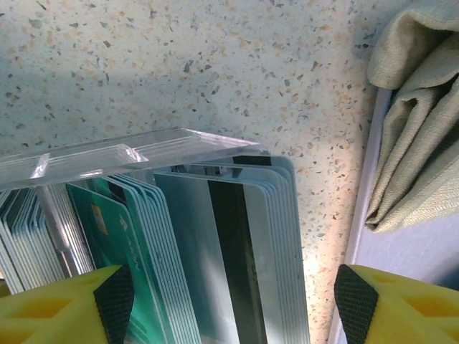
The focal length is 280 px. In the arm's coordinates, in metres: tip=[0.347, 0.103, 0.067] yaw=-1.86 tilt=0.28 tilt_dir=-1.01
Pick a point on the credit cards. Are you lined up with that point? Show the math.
Credit cards: at (214, 257)
Where the gripper would land: (234, 279)
Offset right in the picture ≈ -0.006 m
Offset up in the picture ≈ 0.011 m
Picture right, in the arm's axes = (cos(yaw), sin(yaw)) = (cos(-1.86), sin(-1.86)) = (-0.285, -0.958)
Picture up, in the arm's axes = (-sin(yaw), cos(yaw)) = (0.958, -0.285)
Move = offset right × picture right + offset up × picture up = -0.006 × (-0.285, -0.958) + 0.011 × (0.958, -0.285) = (0.012, 0.003) m
Goal = tip + move = (0.347, 0.103) + (0.012, 0.003) = (0.359, 0.106) m
Length of the move = √(0.012² + 0.003²) = 0.012 m
Lined up (within 0.02 m)? 0.012 < 0.02, so yes
